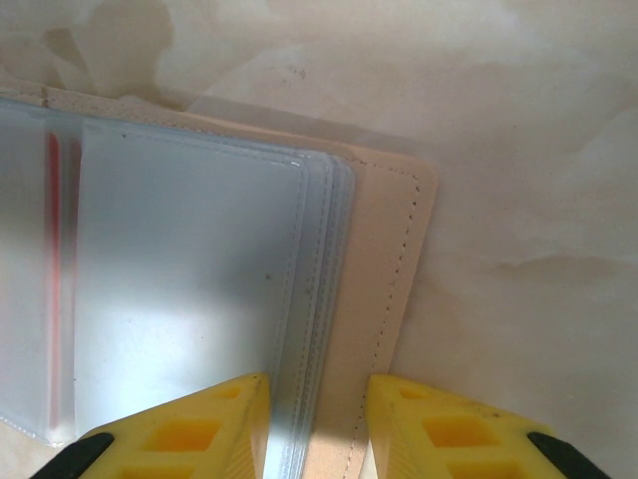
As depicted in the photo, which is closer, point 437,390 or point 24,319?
point 437,390

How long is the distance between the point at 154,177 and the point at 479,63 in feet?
0.238

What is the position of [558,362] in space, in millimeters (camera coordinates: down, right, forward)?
(24, 49, 79)

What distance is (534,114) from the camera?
0.237 feet

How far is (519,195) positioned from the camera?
0.076 m

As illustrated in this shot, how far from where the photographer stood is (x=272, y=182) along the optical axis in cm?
8.3

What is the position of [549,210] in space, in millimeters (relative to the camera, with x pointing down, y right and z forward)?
(-6, 44, 75)

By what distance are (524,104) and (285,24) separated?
51 millimetres

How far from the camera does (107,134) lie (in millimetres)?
91

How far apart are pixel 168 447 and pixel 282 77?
0.253 feet

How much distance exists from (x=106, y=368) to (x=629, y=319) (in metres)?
0.123

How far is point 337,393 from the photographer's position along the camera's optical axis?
0.093m

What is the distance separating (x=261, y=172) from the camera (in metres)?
0.083

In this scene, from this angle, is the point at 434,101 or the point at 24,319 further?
the point at 24,319

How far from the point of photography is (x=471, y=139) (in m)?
0.076

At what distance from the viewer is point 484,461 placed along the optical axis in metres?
0.057

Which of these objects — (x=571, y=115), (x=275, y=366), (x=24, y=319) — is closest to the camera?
(x=571, y=115)

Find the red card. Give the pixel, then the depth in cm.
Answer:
(54,244), 10.3 cm
